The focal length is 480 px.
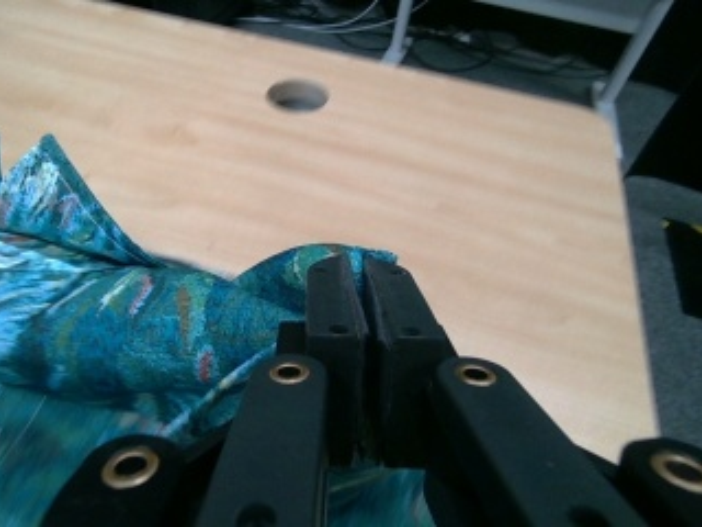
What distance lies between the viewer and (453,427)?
64mm

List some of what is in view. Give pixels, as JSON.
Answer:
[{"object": "shirt", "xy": [69, 319]}]

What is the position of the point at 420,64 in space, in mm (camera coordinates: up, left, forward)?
(716, -245, 1738)

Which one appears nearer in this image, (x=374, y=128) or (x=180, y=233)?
(x=180, y=233)

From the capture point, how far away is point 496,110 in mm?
399

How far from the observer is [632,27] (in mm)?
1487

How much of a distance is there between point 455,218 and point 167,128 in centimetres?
21.1

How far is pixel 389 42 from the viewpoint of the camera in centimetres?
181.4

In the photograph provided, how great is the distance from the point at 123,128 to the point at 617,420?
34.7cm

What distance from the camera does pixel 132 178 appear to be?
297 millimetres

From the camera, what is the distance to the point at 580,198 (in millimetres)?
335

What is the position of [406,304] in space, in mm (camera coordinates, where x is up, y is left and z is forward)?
(-7, -10, 87)

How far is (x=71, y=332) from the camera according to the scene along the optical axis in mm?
163

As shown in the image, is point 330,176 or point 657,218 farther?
point 657,218

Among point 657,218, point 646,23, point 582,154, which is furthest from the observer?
point 646,23

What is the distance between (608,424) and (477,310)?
0.257 ft

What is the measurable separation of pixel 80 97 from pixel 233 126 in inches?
4.88

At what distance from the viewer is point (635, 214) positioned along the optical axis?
1289mm
